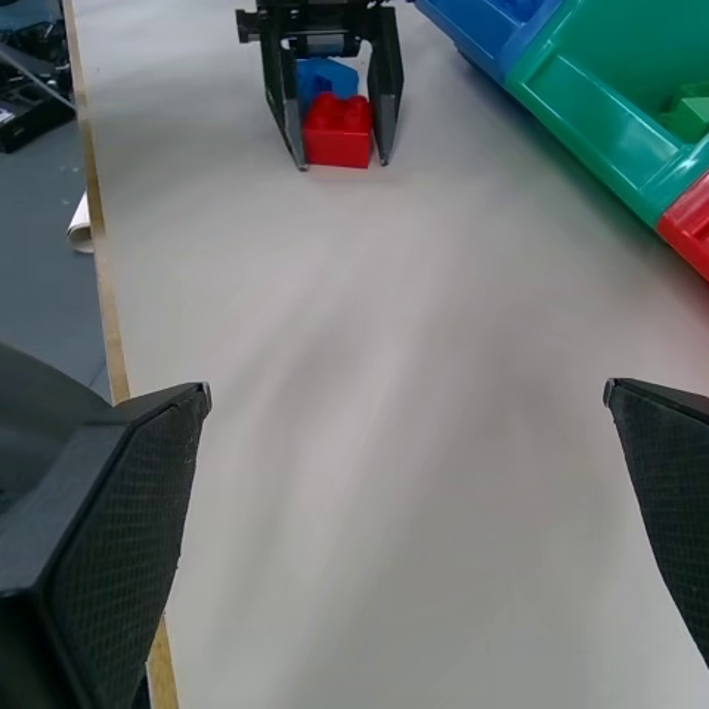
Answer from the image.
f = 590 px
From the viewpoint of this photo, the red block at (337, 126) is 27.2 centimeters away.
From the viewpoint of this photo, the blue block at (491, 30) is 29.7 centimeters away.
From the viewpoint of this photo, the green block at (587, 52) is 27.6 centimeters away.
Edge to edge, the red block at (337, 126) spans 3.1 centimeters.
